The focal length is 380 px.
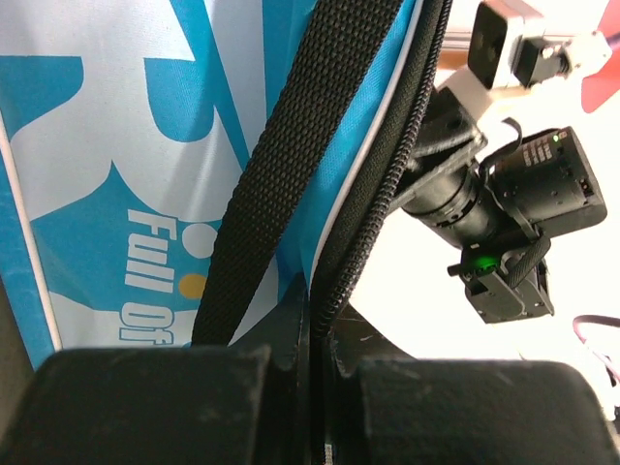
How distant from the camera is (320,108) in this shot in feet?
0.35

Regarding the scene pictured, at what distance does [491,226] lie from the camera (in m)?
0.30

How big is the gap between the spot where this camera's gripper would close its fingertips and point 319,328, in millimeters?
58

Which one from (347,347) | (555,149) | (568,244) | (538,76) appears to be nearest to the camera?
(347,347)

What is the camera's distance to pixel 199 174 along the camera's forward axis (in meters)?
0.17

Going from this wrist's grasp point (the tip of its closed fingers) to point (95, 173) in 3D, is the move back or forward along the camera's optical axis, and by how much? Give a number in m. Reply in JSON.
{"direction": "forward", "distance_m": 0.022}

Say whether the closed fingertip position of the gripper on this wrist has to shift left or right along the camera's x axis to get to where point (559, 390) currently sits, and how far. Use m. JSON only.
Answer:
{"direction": "right", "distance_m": 0.020}

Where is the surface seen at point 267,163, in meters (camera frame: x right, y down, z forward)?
(-0.014, -0.021, 0.114)

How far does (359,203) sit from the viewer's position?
0.345ft

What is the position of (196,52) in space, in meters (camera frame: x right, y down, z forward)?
(-0.047, -0.071, 0.148)

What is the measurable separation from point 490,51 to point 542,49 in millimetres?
27

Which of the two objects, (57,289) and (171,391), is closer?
(171,391)

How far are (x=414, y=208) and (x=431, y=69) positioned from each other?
0.586 ft

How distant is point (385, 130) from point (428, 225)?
0.20 metres

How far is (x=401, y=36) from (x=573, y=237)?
0.80 metres

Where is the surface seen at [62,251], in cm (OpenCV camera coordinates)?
(-12.6, 0.9, 18.8)

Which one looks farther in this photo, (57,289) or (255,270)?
(57,289)

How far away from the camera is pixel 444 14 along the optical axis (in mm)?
99

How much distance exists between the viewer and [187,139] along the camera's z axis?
0.16 meters

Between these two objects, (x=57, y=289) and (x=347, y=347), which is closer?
(x=347, y=347)

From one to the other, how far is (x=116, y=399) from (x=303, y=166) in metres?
0.09

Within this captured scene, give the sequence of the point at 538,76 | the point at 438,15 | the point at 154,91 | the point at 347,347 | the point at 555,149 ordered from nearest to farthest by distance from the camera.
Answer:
the point at 347,347, the point at 438,15, the point at 154,91, the point at 538,76, the point at 555,149

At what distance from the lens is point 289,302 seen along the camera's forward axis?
0.11m

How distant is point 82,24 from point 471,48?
0.22m

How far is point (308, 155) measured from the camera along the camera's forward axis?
0.365 ft

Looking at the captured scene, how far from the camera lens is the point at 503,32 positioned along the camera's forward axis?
0.21m

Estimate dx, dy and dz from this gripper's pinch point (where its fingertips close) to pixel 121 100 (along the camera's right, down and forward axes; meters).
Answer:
(-0.082, -0.075, 0.008)
